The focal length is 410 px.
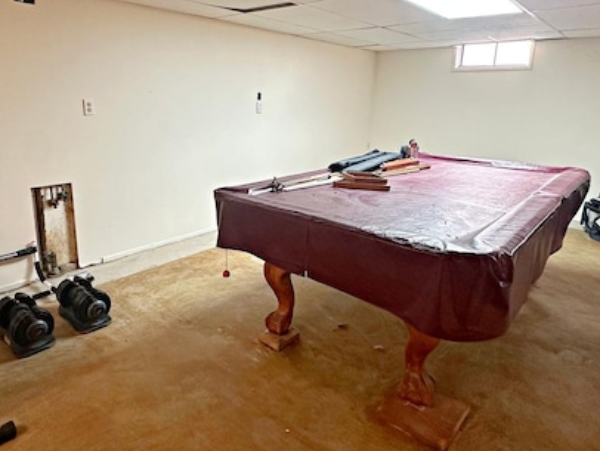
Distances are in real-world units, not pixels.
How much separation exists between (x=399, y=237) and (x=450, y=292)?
27 cm

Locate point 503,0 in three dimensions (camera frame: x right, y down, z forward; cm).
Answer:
(145, -162, 298)

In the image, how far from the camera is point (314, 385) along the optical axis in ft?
7.02

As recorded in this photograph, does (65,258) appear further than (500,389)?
Yes

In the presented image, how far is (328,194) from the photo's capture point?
243cm

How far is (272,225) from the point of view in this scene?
210 centimetres

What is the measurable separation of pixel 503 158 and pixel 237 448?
192 inches

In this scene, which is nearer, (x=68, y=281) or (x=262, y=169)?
(x=68, y=281)

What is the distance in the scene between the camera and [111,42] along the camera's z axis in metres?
3.01

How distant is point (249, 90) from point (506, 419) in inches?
139

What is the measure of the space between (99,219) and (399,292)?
8.57 feet

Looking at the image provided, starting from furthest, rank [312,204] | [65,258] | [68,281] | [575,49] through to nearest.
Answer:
1. [575,49]
2. [65,258]
3. [68,281]
4. [312,204]

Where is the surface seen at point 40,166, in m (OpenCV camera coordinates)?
(-1.90, -0.44, 2.84)

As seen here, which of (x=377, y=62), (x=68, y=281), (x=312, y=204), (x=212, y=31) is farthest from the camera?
(x=377, y=62)

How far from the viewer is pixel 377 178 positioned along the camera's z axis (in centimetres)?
266

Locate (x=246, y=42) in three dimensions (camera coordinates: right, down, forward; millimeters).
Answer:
(-566, -1908, 4107)

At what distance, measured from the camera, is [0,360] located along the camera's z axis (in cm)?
215

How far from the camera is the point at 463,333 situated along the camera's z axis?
63.2 inches

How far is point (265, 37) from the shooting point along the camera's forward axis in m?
4.32

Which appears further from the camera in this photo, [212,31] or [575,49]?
[575,49]

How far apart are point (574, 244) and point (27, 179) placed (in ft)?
16.4

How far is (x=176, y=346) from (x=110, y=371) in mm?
372

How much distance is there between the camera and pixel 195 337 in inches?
96.9
